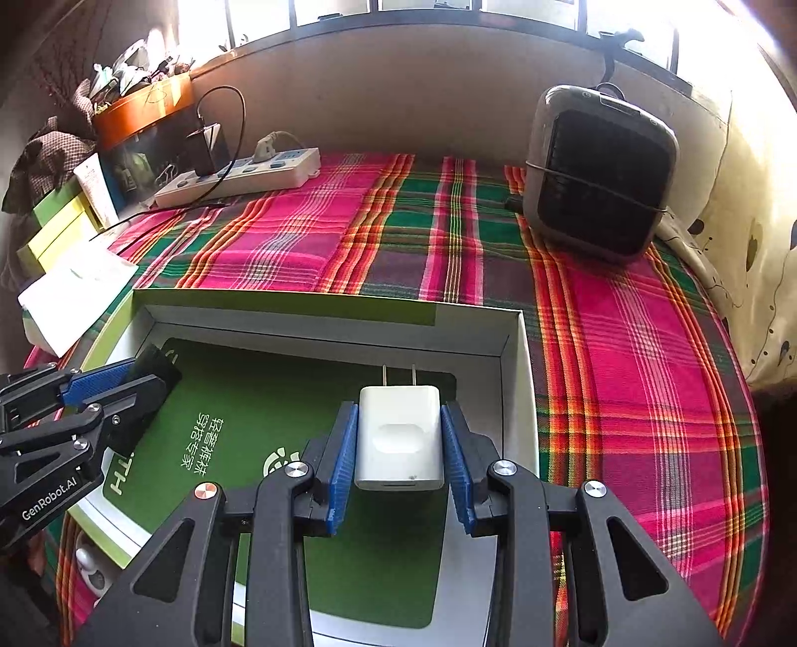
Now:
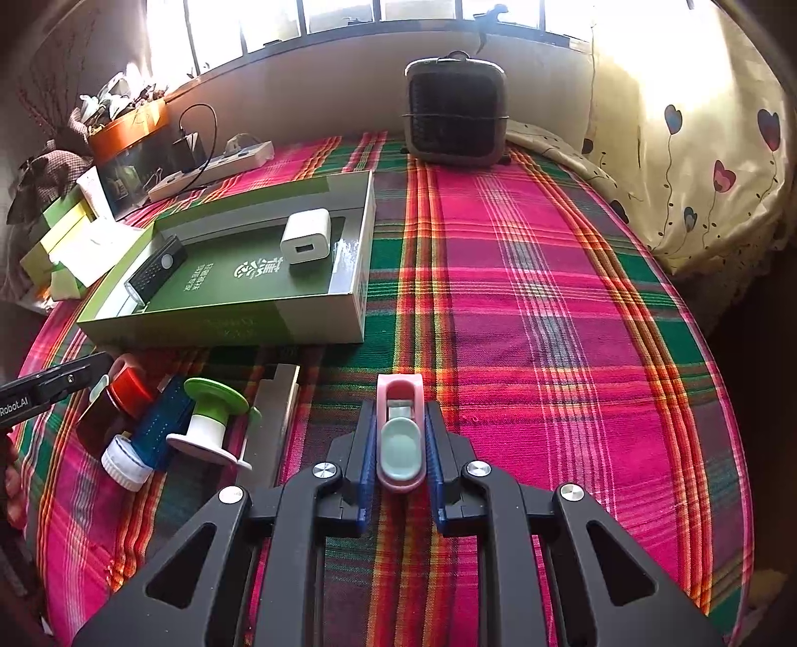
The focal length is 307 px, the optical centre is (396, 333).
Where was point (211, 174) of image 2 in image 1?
[233, 187]
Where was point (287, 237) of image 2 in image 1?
[369, 468]
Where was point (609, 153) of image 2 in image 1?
[716, 237]
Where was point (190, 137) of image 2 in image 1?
[208, 130]
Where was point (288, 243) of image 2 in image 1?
[370, 478]
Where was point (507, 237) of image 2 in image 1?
[664, 443]
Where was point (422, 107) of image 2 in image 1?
[565, 163]
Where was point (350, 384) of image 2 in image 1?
out of view
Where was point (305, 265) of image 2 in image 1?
[395, 496]
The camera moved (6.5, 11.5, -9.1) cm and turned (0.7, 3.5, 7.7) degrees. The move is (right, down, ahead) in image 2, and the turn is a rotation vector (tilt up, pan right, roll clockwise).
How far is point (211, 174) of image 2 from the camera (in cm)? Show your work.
Match in image 1: (233, 187)
Lens distortion: too large to triangulate
Depth ≈ 38.5 cm
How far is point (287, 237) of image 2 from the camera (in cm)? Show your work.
Match in image 1: (369, 468)
Lens distortion: too large to triangulate
Depth ≈ 19.1 cm
